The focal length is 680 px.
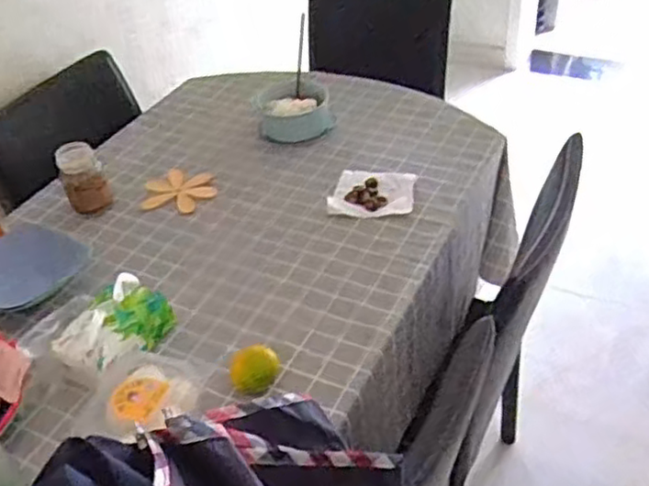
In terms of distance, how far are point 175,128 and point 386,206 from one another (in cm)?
61.1

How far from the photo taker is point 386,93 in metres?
1.632

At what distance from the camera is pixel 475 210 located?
138.2 cm

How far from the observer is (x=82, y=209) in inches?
53.02

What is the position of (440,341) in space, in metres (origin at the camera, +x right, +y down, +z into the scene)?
(0.216, 0.184, 1.266)

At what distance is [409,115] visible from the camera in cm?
157.3

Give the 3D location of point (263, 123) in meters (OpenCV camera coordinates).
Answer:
(-0.136, -0.269, 1.540)

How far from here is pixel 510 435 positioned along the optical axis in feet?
5.965

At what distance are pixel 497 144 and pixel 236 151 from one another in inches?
22.21

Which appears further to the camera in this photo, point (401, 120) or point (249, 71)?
point (249, 71)

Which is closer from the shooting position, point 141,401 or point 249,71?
point 141,401

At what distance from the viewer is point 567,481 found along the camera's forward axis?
1765 millimetres

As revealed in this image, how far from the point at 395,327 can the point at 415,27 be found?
1072 mm

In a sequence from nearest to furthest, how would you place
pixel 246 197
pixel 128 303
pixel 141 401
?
pixel 141 401 → pixel 128 303 → pixel 246 197

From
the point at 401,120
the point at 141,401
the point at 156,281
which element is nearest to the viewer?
the point at 141,401

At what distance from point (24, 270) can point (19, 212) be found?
266 mm

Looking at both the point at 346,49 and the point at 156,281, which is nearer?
the point at 156,281

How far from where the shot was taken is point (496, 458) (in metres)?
1.903

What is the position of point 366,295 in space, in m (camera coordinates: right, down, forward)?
(0.068, 0.085, 1.094)

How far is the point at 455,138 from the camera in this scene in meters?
1.495

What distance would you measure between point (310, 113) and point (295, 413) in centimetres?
118.7

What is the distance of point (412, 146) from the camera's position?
147.1 centimetres

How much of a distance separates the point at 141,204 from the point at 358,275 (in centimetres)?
50.9
